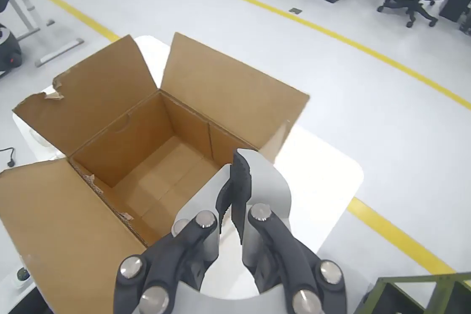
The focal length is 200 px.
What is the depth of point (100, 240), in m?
0.27
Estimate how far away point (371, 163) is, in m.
1.17
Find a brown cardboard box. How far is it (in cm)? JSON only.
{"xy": [140, 147], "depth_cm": 50.5}
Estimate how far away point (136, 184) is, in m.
0.51
